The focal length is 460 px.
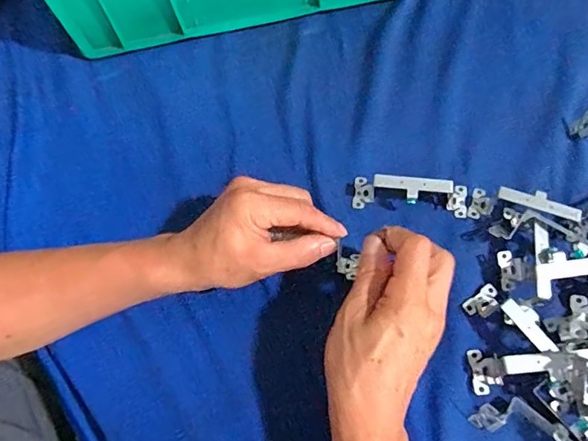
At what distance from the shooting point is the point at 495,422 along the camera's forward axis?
0.322m

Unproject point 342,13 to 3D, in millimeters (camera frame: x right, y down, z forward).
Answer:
(57, -244, 530)

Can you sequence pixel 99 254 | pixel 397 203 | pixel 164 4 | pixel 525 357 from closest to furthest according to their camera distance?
pixel 525 357 < pixel 99 254 < pixel 397 203 < pixel 164 4

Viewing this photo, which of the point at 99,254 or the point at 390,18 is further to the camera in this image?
the point at 390,18

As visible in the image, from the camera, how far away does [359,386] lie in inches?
11.16

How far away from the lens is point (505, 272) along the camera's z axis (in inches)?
14.63

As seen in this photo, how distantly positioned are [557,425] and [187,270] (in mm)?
293

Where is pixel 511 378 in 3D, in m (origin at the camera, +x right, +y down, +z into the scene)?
(0.170, 0.124, 0.345)

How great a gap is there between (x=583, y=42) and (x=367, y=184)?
31.1 cm

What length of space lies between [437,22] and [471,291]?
32.6 cm

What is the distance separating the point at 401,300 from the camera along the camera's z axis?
11.20 inches

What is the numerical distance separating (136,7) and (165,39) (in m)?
0.046

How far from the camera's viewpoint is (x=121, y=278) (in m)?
0.362

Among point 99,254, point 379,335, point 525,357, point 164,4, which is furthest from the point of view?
point 164,4

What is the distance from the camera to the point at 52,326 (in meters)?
0.371

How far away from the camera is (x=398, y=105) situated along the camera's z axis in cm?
47.5

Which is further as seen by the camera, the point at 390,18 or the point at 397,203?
the point at 390,18

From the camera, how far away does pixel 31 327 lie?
1.199 feet

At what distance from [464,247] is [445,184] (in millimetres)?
59

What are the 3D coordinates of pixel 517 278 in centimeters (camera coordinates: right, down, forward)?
(18.8, 4.9, 36.8)

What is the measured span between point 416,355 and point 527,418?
4.59 inches

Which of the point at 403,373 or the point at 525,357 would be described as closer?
the point at 403,373

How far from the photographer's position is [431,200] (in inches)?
16.48
